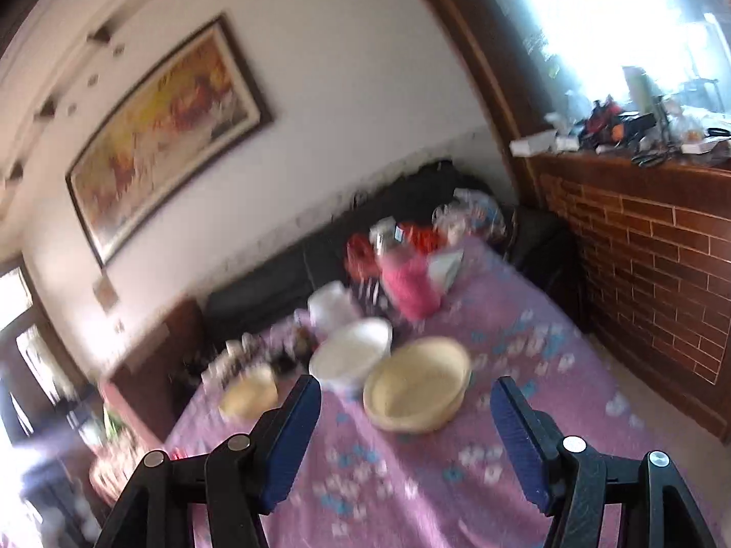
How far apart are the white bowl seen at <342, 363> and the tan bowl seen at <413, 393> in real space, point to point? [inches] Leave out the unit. 6.4
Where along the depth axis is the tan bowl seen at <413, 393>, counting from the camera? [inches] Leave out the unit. 17.1
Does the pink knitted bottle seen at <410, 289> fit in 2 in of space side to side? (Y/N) N
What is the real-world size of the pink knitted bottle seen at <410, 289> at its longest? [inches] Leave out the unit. 7.9
